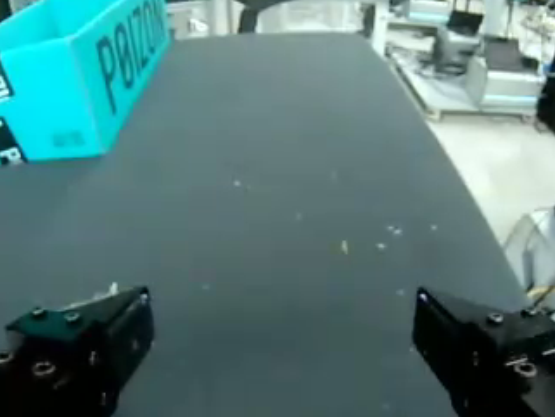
> For this image, determine the depth of the surface at 512,196.
1) 241.1 cm 2) 435.3 cm 3) 133.5 cm 4) 785.9 cm
3
> Which is nearer in depth, the surface at 474,151 or the surface at 232,372?
1) the surface at 232,372 2) the surface at 474,151
1
> What's the depth of the surface at 154,160 in this frame?
1) 18.8 cm 2) 40.9 cm
2
